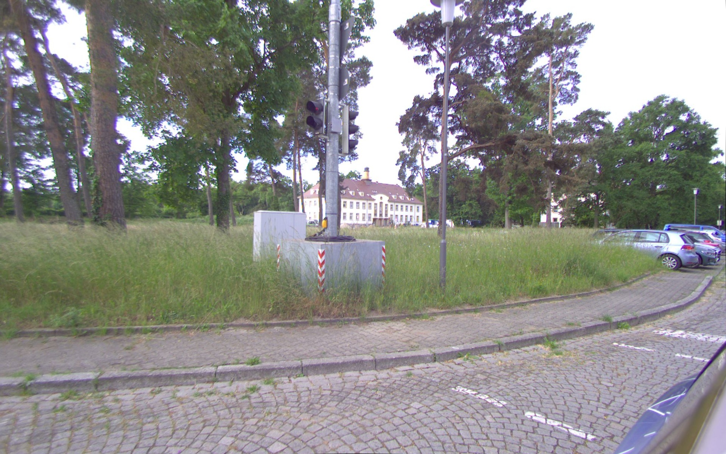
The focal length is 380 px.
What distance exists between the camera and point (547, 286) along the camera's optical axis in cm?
748

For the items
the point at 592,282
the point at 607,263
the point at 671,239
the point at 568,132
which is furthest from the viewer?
the point at 568,132

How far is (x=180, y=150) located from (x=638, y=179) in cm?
8392

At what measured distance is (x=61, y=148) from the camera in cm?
1289

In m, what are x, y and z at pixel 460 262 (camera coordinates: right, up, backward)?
(2.34, -0.87, -8.58)

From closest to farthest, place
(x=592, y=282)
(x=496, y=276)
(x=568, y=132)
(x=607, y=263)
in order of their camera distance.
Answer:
(x=496, y=276) < (x=592, y=282) < (x=607, y=263) < (x=568, y=132)

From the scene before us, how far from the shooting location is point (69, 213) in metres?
12.6

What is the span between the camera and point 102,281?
5.34 m

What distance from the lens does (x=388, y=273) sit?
7.31 meters

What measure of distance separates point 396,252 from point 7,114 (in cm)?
4082

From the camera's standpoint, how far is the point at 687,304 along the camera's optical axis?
7.56 meters

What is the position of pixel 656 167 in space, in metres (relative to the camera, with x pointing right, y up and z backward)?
(55.64, 9.92, -69.93)

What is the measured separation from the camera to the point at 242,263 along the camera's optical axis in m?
6.42

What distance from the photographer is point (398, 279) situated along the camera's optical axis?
650cm

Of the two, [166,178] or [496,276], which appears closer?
[496,276]

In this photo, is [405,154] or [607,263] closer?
[607,263]

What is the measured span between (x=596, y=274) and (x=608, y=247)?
3.27 m

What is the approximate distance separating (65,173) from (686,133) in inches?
3841

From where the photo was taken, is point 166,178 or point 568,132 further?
point 568,132

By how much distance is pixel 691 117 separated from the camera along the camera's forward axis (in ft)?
222

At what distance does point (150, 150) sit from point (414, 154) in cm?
5969

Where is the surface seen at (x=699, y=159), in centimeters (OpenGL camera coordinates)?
(6118, 1091, -6734)

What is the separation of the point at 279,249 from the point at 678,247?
14992mm
